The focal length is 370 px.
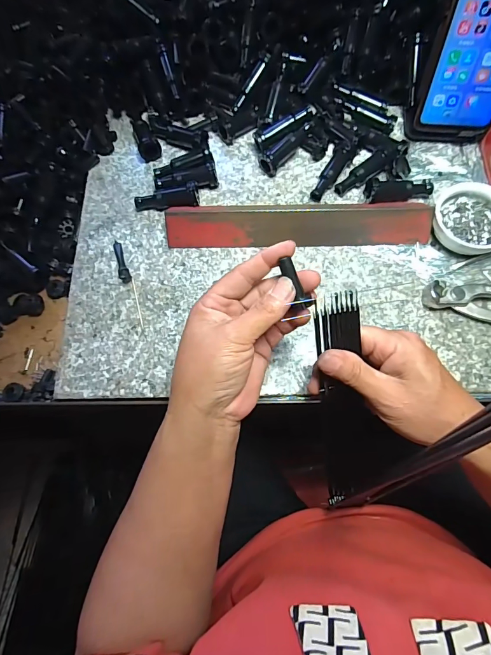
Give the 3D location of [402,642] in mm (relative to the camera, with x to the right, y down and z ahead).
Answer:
(89, 178, 210)

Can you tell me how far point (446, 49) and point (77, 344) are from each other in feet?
1.460

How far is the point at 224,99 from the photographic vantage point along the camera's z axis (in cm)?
43.1

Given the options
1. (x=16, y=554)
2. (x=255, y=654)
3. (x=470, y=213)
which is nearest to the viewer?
(x=255, y=654)

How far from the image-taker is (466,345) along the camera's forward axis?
34.0 centimetres

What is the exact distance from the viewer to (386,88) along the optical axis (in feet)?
1.438

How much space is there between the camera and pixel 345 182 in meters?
0.389

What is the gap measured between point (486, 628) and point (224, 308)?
0.239m

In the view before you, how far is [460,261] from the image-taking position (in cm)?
36.7

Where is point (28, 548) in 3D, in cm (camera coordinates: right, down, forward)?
(-60.2, 61.3, 103.1)

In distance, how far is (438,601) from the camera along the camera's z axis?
0.233 m

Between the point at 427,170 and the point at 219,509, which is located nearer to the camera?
the point at 219,509

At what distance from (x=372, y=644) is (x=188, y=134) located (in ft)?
1.512

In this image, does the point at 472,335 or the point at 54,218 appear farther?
the point at 54,218

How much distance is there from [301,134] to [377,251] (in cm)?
15.5

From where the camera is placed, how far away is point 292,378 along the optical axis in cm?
33.4

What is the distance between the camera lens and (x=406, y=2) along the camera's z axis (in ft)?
1.296

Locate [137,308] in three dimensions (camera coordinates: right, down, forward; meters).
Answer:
(-0.106, -0.019, 0.362)

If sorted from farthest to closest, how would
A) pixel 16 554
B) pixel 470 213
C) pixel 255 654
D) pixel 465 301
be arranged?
pixel 16 554
pixel 470 213
pixel 465 301
pixel 255 654

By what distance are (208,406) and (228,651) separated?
141mm

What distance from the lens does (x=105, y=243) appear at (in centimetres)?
38.9

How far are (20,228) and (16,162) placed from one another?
67 mm

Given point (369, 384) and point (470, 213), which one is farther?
point (470, 213)
